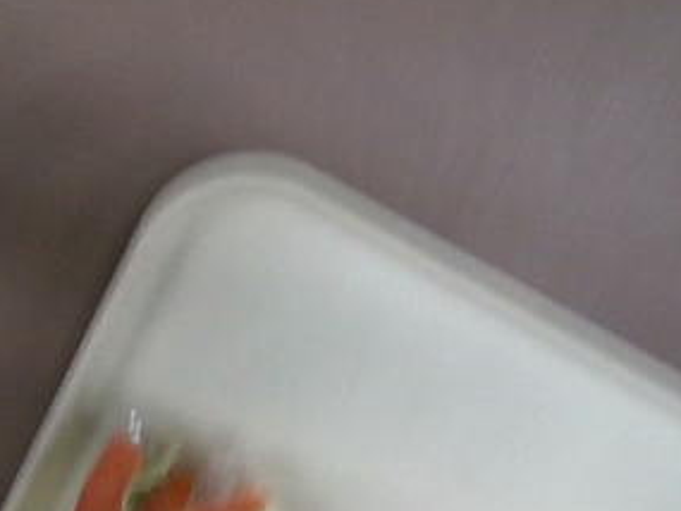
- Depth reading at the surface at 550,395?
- 26.2 centimeters.
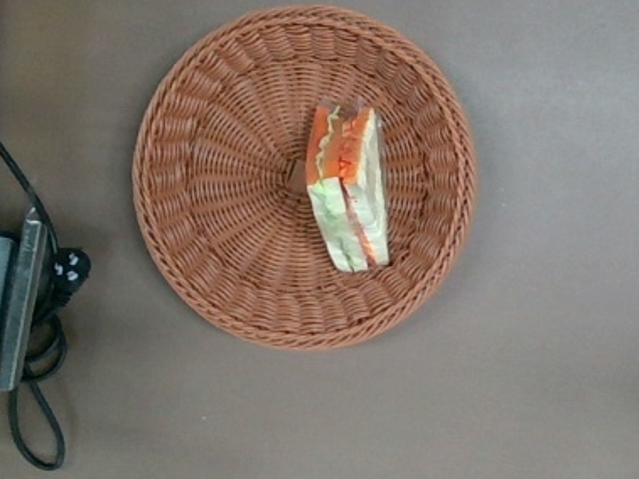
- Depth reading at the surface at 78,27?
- 59.3 centimeters.
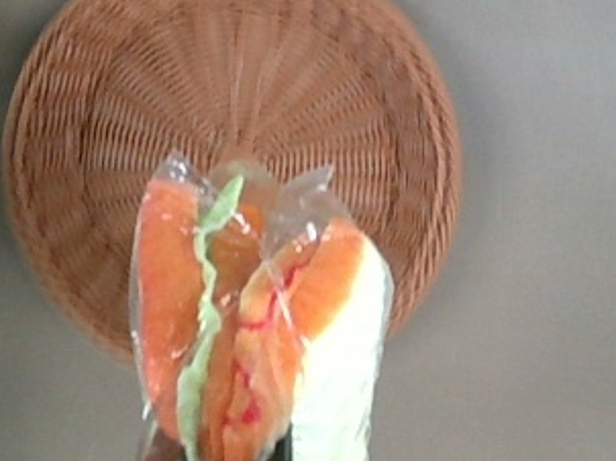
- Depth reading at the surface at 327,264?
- 16.5 centimeters.
